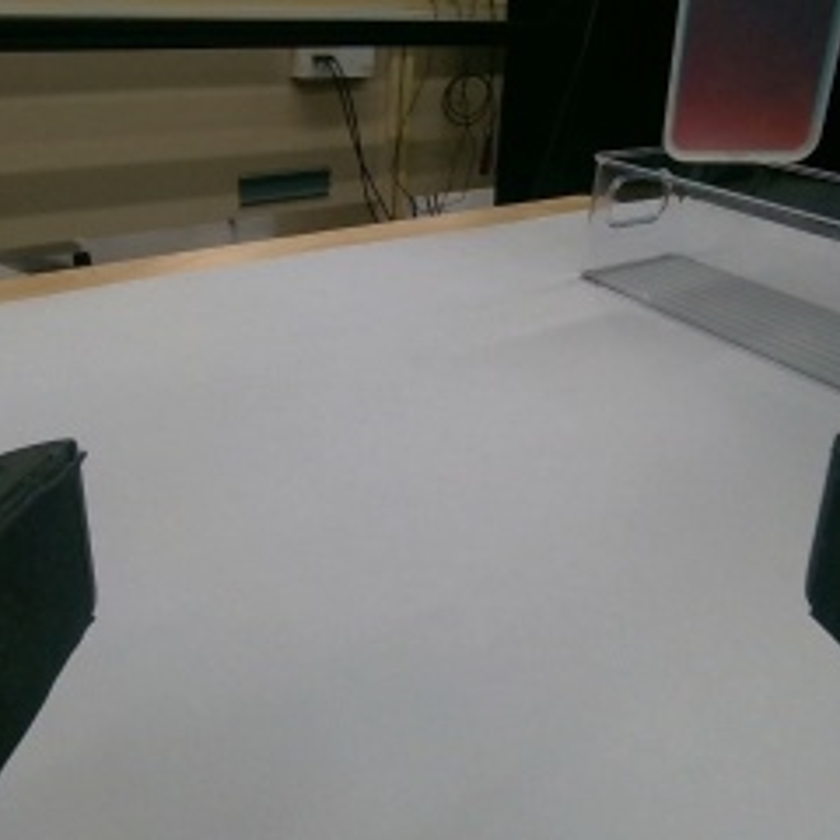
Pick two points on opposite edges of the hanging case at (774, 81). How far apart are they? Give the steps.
Actual size: about 7.4 cm
Edge pixels: (672, 72), (832, 86)
Size in pixels = sqrt((832 - 672)^2 + (86 - 72)^2) = 161 px
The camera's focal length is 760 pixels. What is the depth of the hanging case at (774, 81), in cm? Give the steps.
Distance = focal length * actual size / size in pixels = 760 * 7.4 / 161 = 34.9 cm
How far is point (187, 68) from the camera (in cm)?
135.1
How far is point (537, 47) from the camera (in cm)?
144.1
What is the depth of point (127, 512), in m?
0.253
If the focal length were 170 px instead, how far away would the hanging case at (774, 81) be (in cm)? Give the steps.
Distance = focal length * actual size / size in pixels = 170 * 7.4 / 161 = 7.8 cm
